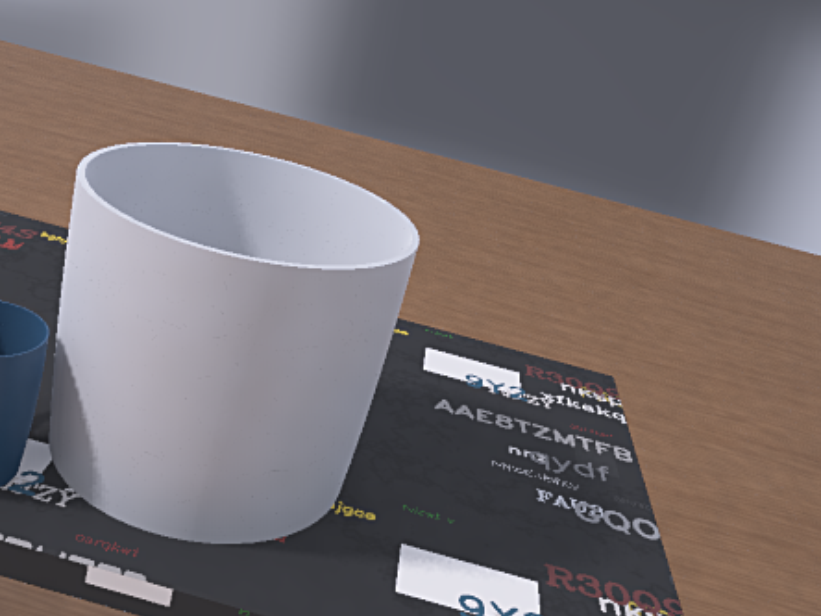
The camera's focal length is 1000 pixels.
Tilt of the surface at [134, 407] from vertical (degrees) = 2
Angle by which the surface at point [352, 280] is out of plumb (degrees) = 0
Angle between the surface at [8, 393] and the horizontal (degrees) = 88
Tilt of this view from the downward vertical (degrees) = 69
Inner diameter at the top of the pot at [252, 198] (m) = 0.220
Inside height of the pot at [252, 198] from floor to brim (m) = 0.197
